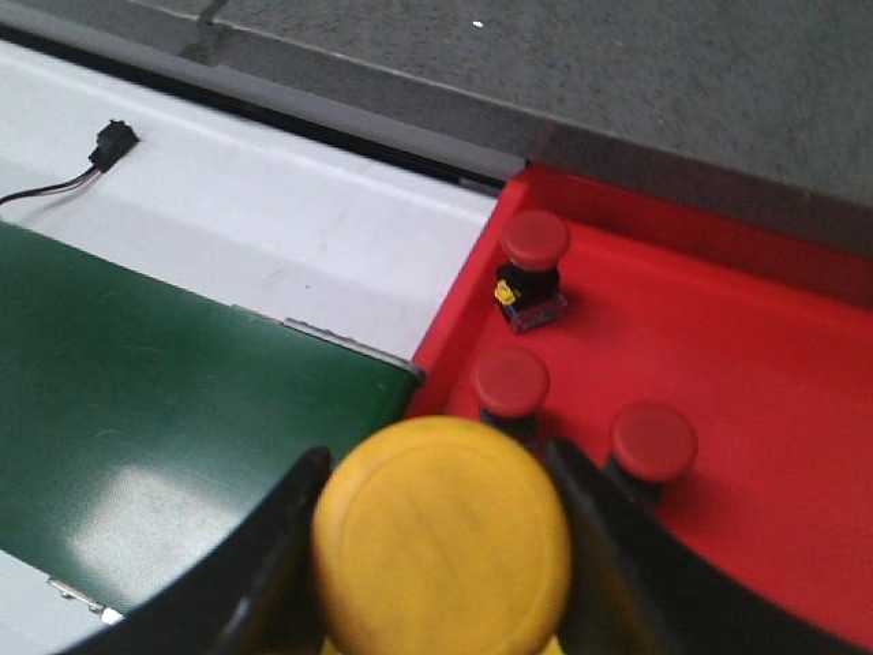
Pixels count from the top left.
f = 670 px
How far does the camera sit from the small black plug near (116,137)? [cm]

51.1 cm

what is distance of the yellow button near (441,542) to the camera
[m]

0.087 m

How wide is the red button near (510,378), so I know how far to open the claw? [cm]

3.5 cm

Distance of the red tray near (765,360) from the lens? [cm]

39.9 cm

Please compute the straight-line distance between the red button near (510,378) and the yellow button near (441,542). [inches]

9.3 in

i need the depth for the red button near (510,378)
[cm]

32.0 cm

